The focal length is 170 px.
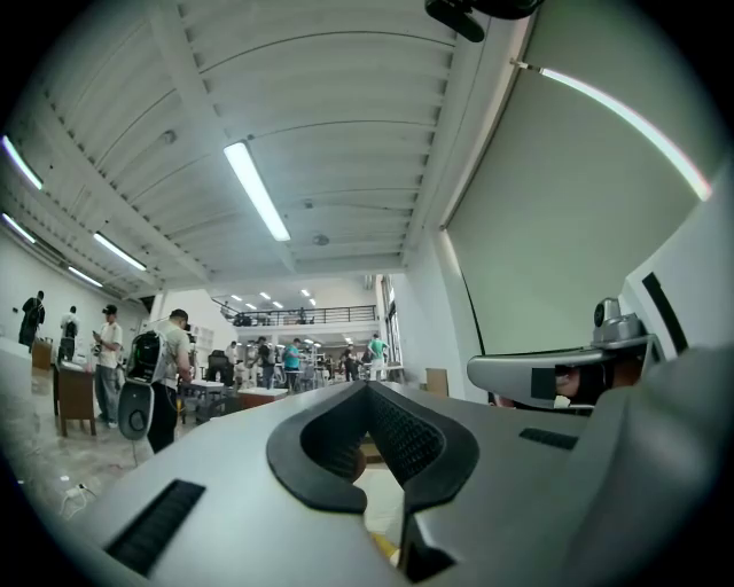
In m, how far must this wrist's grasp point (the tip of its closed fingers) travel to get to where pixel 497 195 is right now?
1.551

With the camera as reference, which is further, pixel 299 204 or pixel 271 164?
pixel 299 204

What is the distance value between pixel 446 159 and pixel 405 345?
3.086 m

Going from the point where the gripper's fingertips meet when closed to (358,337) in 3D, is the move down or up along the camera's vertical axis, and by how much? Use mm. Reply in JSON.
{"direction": "down", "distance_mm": 1266}

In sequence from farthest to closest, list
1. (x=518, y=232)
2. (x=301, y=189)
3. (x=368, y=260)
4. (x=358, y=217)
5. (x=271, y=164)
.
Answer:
(x=368, y=260), (x=358, y=217), (x=301, y=189), (x=271, y=164), (x=518, y=232)

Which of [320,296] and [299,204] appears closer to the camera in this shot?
[299,204]

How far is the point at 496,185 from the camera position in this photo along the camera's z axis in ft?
3.291

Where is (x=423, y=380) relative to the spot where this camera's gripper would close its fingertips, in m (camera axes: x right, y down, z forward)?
(0.824, 1.201, 2.223)

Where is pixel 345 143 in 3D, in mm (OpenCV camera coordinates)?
(-182, -1303, 1215)

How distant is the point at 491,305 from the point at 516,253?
0.492 meters

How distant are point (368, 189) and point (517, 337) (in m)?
1.922

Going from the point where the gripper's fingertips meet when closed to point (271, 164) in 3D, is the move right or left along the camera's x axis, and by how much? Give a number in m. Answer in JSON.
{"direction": "left", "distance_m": 0.899}

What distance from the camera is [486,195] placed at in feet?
3.702

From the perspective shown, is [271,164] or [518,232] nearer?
[518,232]

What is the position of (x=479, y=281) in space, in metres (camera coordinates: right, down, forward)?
(1.020, -0.120, 1.408)

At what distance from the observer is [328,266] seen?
2.850 meters

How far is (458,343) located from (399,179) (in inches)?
67.85

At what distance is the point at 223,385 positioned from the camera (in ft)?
7.172

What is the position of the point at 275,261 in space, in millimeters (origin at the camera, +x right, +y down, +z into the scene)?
(-1575, -568, 2781)

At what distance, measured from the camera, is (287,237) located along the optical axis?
1799mm

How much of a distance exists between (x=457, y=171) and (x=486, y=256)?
803 mm

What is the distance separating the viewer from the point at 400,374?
2.484 metres

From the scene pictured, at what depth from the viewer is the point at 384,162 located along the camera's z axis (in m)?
1.415

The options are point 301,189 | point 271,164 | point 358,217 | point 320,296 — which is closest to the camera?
point 271,164

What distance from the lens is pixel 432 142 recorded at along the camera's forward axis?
121.4cm

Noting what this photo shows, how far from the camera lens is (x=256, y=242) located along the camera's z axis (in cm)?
224.8

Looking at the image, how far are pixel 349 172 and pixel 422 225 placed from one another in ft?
3.494
